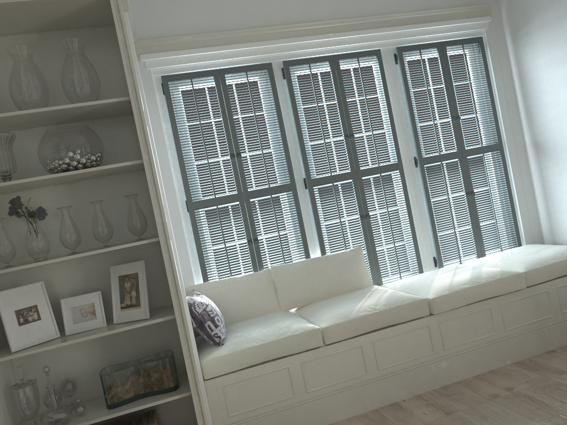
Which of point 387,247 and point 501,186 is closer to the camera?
point 387,247

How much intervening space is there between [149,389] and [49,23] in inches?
79.7

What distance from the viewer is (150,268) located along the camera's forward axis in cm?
283

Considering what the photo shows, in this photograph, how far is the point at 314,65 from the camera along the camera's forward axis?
4037 mm

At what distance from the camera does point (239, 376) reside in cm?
299

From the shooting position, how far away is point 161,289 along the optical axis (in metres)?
2.84

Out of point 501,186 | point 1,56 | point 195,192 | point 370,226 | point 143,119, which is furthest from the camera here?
point 501,186

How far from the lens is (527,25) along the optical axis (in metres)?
4.19

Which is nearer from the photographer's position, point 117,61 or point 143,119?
point 143,119

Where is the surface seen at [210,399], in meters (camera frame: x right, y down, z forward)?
(-0.44, 1.12, 2.94)

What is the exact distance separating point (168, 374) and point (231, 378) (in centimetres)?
51

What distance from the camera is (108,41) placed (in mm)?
2800

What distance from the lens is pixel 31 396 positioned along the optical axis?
244cm

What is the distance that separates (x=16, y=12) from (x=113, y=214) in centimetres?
113

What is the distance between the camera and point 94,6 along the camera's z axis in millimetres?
2541

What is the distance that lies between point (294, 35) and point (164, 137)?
134 centimetres

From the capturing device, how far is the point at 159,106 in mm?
3693

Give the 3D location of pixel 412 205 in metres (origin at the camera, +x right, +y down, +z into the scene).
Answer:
(1.11, -0.06, 4.22)

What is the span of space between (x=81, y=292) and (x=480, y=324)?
2.62 meters

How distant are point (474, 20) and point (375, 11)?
0.94 m

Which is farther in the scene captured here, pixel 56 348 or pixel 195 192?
pixel 195 192

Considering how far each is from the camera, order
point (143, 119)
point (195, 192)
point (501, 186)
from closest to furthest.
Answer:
point (143, 119)
point (195, 192)
point (501, 186)

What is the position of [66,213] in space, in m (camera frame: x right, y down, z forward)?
(-1.13, 0.00, 2.56)
